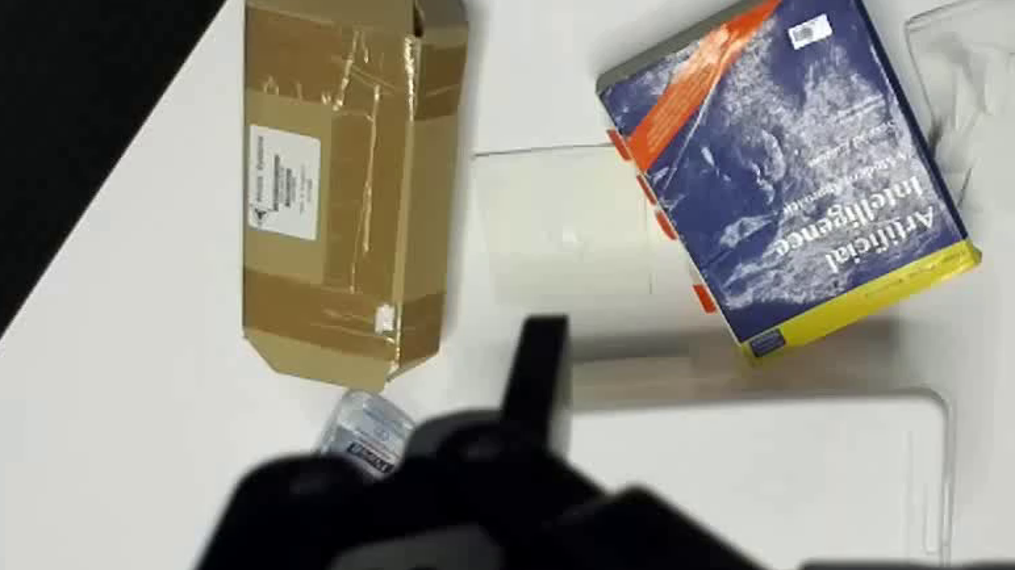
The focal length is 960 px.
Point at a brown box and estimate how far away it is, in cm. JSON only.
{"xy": [353, 26], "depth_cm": 61.6}
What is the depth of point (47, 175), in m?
1.544
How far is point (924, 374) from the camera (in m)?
0.786
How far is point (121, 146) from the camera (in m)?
1.517
